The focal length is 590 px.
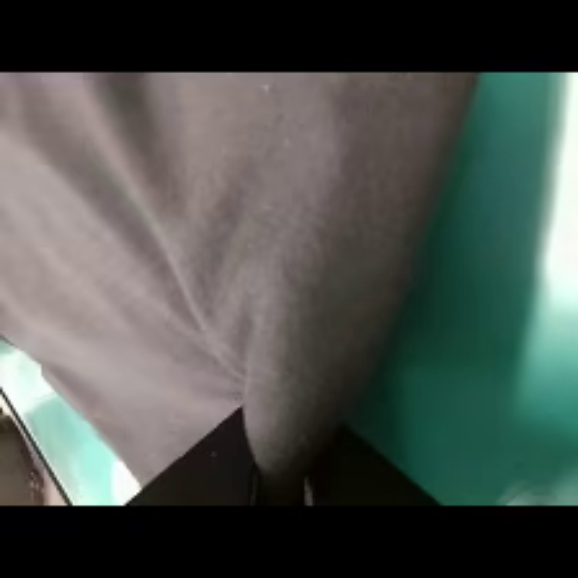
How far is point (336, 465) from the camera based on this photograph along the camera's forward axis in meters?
0.119

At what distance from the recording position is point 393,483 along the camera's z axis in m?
0.109

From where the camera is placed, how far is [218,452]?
0.125 meters

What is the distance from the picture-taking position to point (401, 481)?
0.110 m

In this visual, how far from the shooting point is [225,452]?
12.5 cm

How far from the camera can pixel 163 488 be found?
0.109 metres
